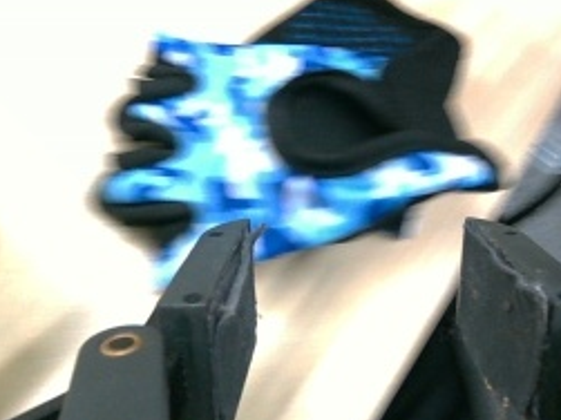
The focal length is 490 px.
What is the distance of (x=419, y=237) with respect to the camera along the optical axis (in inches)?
6.73

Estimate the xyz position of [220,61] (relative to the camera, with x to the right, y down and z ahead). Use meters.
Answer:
(-0.020, -0.051, 0.171)

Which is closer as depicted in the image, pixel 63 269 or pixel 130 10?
pixel 63 269

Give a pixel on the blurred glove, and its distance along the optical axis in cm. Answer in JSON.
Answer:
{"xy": [296, 144], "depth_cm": 14.9}

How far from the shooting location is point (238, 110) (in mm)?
161

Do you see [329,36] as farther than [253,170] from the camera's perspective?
Yes

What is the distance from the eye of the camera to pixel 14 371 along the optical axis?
12.6cm

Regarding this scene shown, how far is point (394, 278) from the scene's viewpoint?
16.0 cm

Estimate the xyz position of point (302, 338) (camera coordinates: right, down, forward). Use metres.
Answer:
(0.007, 0.038, 0.144)

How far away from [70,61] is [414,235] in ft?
0.462

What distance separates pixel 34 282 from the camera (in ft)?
0.456

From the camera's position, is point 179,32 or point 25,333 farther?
point 179,32

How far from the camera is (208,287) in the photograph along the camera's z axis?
7.3 centimetres

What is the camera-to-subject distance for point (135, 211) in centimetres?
14.6

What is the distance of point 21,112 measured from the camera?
169 millimetres

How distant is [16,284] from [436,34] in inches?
7.38

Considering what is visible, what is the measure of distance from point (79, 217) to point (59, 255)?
0.014m
